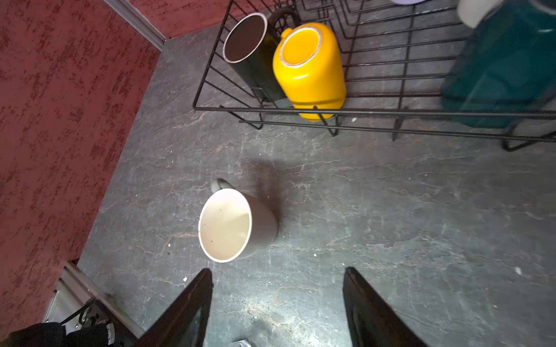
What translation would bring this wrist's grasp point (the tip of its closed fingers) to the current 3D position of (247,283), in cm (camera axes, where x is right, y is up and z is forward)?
(-4.2, -12.1, 21.6)

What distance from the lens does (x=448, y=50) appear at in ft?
0.889

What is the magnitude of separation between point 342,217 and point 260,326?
0.191m

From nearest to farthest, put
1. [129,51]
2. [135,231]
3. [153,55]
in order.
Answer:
[135,231] < [129,51] < [153,55]

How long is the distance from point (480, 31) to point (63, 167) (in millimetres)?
855

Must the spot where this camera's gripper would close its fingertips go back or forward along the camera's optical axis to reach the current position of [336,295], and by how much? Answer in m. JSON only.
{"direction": "forward", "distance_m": 0.160}

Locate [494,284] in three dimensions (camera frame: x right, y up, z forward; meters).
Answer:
(0.222, -0.110, 0.197)

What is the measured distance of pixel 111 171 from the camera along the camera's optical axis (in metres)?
0.639

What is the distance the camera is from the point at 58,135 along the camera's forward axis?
525 millimetres

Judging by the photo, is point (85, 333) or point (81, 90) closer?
point (85, 333)

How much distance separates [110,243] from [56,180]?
23.3 centimetres

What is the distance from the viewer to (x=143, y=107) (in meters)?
0.617

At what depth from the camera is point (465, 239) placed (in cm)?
21.5

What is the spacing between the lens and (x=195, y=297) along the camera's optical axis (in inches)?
3.13

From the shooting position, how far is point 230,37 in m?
0.303

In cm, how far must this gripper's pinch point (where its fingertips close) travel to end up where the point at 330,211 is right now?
20.8

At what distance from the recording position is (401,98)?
0.282 m

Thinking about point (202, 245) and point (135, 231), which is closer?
point (202, 245)

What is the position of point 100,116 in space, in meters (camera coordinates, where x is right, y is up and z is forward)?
(-0.536, 0.151, 0.601)

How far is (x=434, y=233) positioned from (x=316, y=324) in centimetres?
18.1

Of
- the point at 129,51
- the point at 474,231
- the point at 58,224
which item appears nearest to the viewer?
the point at 474,231

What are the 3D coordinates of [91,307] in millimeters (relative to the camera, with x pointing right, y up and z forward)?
(-414, -296, 441)

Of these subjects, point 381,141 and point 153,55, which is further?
point 153,55

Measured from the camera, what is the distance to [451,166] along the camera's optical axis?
23.8cm

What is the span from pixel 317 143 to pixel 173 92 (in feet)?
1.535

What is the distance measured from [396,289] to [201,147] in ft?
1.377

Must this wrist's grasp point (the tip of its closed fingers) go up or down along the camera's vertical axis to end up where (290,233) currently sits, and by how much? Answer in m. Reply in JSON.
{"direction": "down", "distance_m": 0.044}
